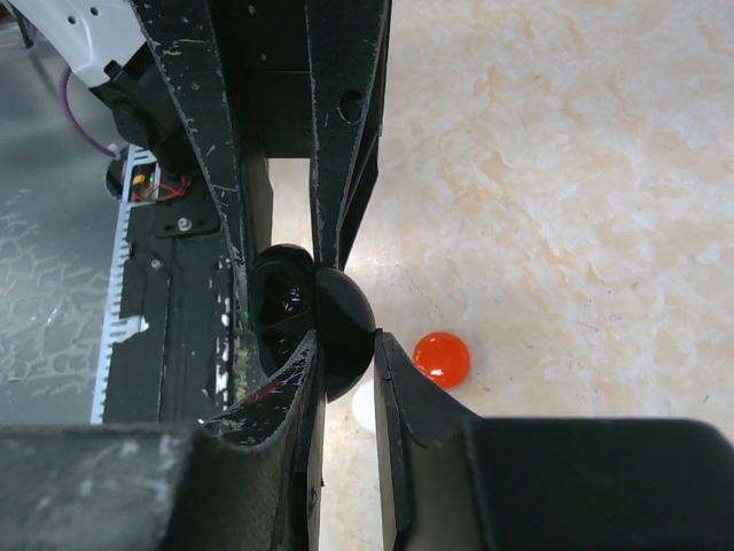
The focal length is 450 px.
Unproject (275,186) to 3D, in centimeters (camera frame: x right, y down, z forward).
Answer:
(-10.0, -10.1, 49.2)

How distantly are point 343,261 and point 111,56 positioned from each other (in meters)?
0.33

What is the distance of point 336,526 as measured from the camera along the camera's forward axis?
354mm

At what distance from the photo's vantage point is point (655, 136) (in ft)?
1.52

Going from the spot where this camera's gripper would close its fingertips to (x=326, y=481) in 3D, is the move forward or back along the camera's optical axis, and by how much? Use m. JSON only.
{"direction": "forward", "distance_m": 0.219}

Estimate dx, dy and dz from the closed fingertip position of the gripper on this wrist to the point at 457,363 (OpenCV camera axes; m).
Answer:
(0.079, 0.050, 0.227)

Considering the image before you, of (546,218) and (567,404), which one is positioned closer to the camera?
(567,404)

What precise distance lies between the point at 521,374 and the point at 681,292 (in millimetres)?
165

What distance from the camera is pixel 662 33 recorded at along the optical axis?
1.696 feet

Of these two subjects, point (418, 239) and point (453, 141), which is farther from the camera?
point (453, 141)

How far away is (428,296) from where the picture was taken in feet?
1.38

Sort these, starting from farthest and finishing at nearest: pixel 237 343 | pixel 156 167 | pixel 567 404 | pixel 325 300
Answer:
pixel 156 167
pixel 237 343
pixel 567 404
pixel 325 300

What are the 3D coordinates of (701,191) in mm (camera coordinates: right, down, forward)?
(326, -86, 433)

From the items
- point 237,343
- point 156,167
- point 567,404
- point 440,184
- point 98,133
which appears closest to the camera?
point 567,404

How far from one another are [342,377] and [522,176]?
1.275 feet

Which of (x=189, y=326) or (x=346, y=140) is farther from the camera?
(x=189, y=326)

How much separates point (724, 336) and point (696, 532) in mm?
450

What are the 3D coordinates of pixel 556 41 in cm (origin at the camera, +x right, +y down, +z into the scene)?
(22.6, -28.2, 52.9)

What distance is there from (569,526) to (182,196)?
20.26 inches

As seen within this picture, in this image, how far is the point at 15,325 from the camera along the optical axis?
0.45 m

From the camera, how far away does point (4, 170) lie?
53.8cm

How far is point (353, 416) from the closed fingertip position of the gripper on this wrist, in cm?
25.6

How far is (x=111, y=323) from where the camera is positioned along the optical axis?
17.33 inches

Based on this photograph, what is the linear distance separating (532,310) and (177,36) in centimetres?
36.2

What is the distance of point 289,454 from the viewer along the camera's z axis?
79 mm

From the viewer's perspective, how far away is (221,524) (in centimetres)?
4.5

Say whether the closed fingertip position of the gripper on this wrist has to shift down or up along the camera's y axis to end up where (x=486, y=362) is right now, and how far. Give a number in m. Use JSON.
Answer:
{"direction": "down", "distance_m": 0.052}
